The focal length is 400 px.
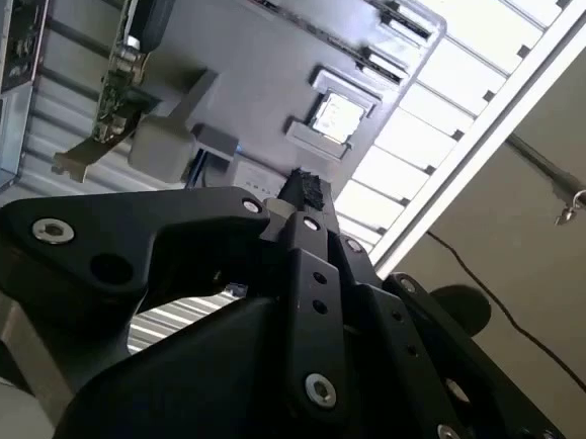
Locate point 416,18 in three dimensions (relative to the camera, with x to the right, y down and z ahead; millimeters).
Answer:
(87, -141, 278)

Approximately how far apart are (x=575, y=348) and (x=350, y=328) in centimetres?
216.1

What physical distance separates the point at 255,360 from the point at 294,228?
0.047 metres

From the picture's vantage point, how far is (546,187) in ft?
4.314

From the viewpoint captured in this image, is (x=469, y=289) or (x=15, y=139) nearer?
(x=15, y=139)

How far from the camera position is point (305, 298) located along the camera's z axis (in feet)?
0.273

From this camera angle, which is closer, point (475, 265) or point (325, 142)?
point (325, 142)

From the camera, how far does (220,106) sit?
13.06 inches

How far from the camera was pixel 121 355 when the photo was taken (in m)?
0.068

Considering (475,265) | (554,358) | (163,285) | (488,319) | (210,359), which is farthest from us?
(554,358)

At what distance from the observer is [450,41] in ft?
1.022

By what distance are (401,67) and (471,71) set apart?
0.062m

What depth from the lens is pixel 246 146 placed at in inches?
13.82

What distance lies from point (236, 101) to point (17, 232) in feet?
0.926

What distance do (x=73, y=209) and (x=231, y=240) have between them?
38 mm

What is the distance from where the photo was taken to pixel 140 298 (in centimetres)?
6.9

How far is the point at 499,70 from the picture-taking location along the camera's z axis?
32.4 centimetres

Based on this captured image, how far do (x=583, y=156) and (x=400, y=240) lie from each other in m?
1.180

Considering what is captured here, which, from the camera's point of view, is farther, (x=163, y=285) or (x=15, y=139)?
(x=15, y=139)

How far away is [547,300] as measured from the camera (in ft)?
5.272

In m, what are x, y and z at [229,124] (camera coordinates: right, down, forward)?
(-0.054, -0.081, 0.341)

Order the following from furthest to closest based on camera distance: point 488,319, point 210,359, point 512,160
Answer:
point 488,319
point 512,160
point 210,359

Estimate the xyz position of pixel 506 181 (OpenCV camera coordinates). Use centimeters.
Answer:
(69.9, -12.4, 129.9)
